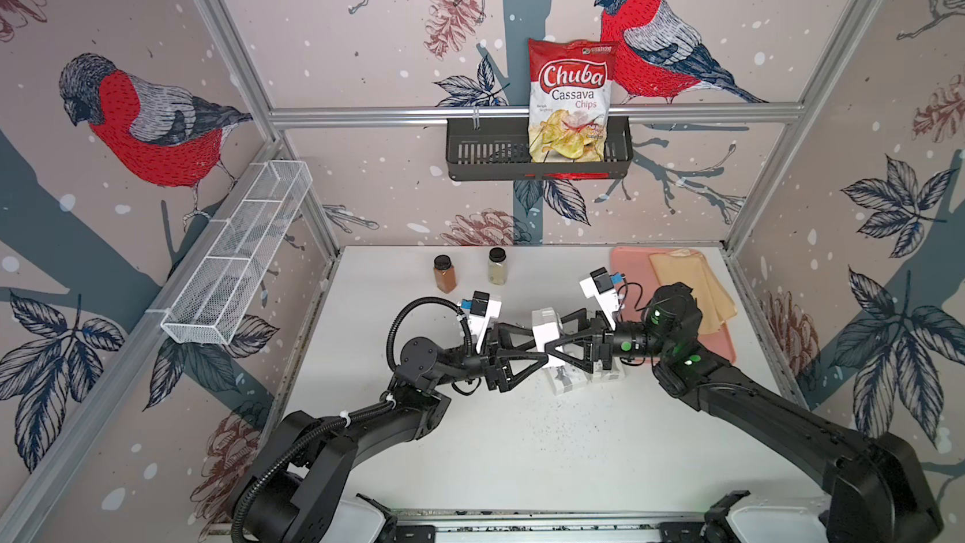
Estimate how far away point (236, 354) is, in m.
0.86
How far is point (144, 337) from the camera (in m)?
0.61
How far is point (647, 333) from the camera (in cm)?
64.5
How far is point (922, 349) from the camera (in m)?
0.68
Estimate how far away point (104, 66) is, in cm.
59.5
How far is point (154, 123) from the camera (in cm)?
67.8
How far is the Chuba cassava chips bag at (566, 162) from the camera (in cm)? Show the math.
Actual size ≈ 15.5 cm
Edge pixels: (530, 162), (603, 161)
Size in the image = √((603 - 530)² + (162 - 161)²) = 73 px
Focal length ≈ 420 px
Distance = focal length × actual size / size in the image = 420 × 15.5 / 73 = 89.2 cm
